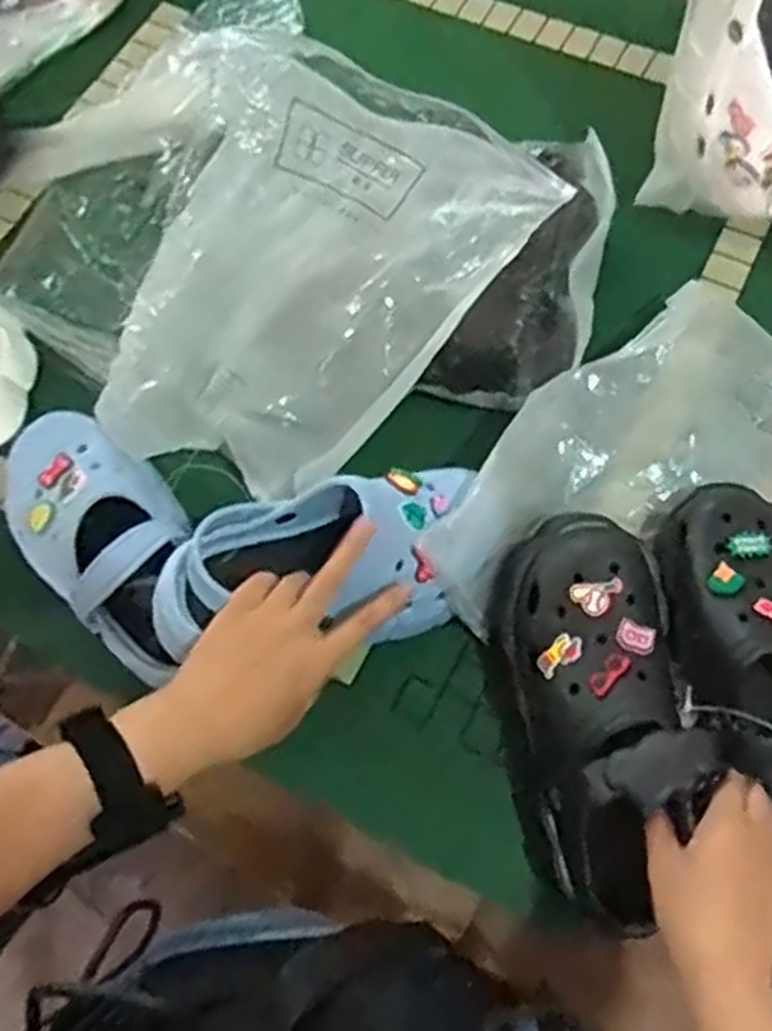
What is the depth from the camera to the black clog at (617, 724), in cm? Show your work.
Opposite edges: (545, 521), (652, 930)
Actual size across the view ≈ 28.5 cm
Apparent size = √((652 - 545)² + (930 - 521)²) = 423 px
Focal length ≈ 870 px
Distance = focal length · actual size / apparent size = 870 · 28.5 / 423 = 58.6 cm
